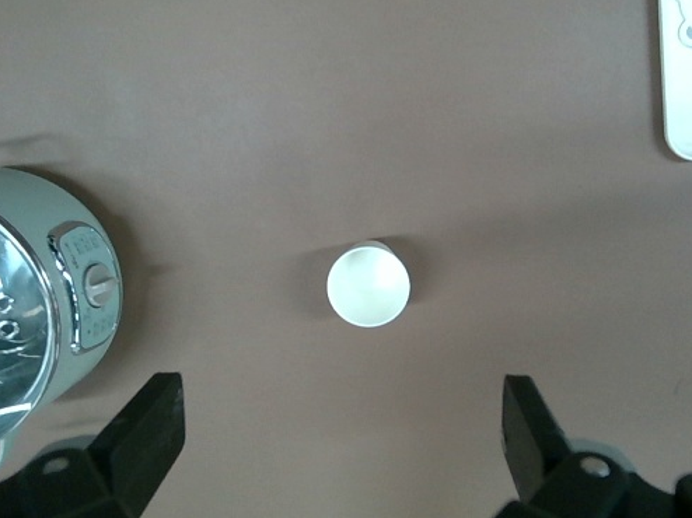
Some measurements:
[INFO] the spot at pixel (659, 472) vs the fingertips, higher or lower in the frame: lower
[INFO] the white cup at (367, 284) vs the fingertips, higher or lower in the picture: higher
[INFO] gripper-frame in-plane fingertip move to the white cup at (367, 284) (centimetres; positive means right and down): 0.1, 5.1
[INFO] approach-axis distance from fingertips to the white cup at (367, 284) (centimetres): 35.4
